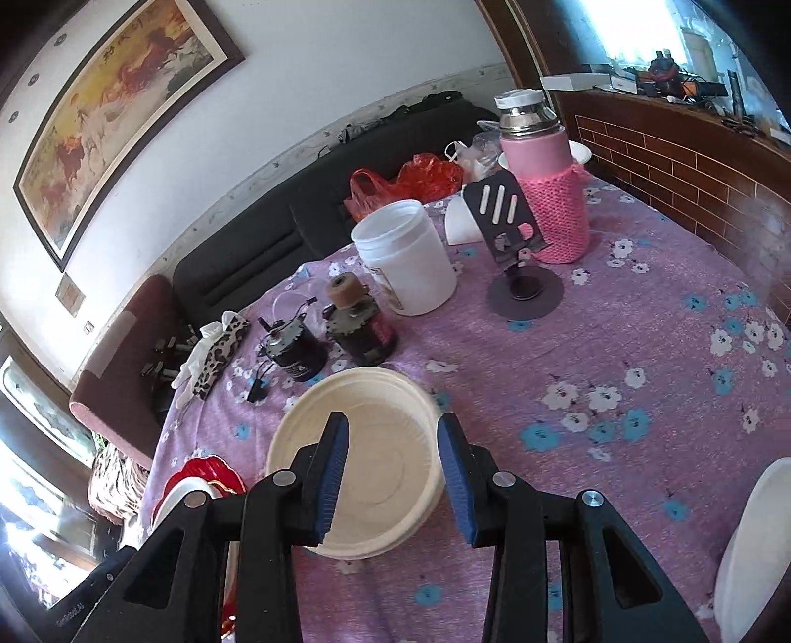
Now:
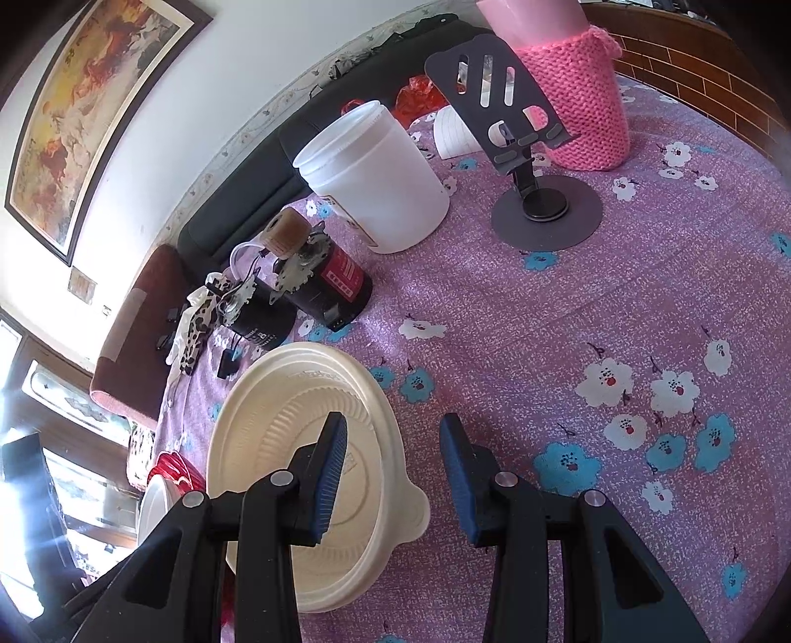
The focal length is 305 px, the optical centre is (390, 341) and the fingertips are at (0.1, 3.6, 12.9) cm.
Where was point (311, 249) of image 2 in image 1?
[362, 305]
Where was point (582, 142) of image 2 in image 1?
[554, 245]
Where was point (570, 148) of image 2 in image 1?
[545, 250]
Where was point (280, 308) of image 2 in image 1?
[316, 348]
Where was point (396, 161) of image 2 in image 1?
[428, 251]
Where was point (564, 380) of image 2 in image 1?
[534, 395]
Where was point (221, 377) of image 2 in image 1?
[251, 400]
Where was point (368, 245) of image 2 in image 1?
[394, 307]
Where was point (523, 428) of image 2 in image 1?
[509, 419]
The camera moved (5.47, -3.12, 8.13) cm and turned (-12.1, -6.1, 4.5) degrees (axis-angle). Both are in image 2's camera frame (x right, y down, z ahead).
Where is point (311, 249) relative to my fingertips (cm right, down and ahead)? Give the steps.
In image 1: (362, 305)
Lens distortion: small
Corrected for the turn = (362, 305) rotated by (12.1, 6.1, -4.5) degrees = (389, 238)
Parallax in x = 389 - 311 = 78 px
Pixels from centre = 389 - 390 = -1 px
Depth = (focal length * move right - pixels from centre * move ahead) / parallax = (305 * 5.47 - (-1) * 8.13) / 78 = (1668.35 - (-8.13)) / 78 = 1676.48 / 78 = 21.5 cm
Right of the camera ≈ -5.9 cm
Down from the camera ≈ -6.9 cm
Offset = (right, down, depth) - fingertips = (-5.9, -6.9, 21.5) - (0.1, 3.6, 12.9) = (-6.0, -10.5, 8.6) cm
Is that point where the fingertips would close? no
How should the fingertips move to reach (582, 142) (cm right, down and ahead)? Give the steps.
In image 1: (554, 245)
Lens distortion: too large to triangulate
Depth by eye ≈ 14.4 cm
Right of the camera ≈ 13.2 cm
Down from the camera ≈ -13.7 cm
Offset = (right, down, depth) - fingertips = (13.2, -13.7, 14.4) - (0.1, 3.6, 12.9) = (13.1, -17.3, 1.5) cm
Is that point where the fingertips would close? no
